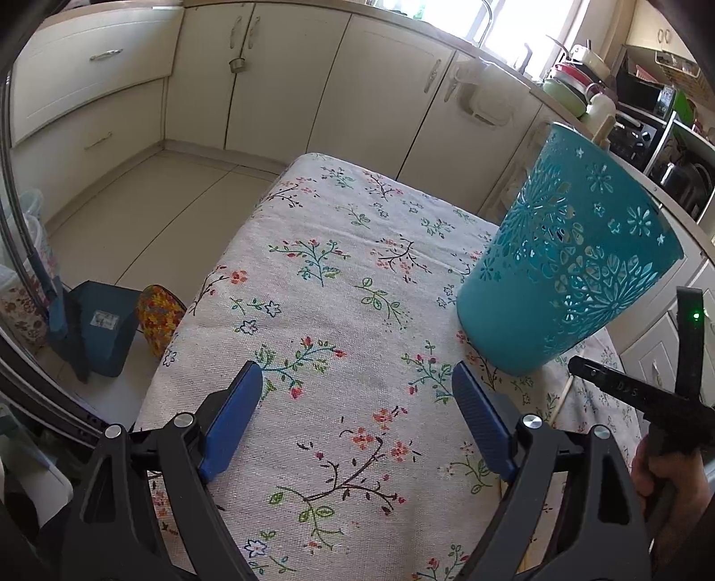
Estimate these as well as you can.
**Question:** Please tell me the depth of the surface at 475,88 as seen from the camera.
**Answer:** 62.2 centimeters.

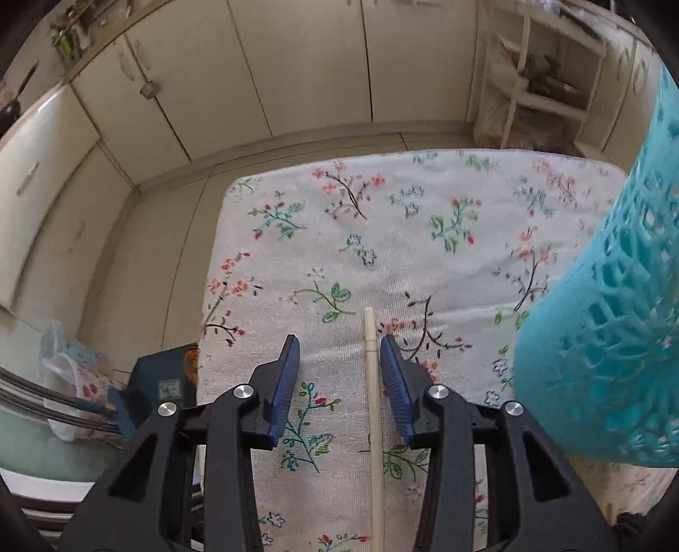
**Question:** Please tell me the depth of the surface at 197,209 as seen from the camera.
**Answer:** 81.8 centimeters.

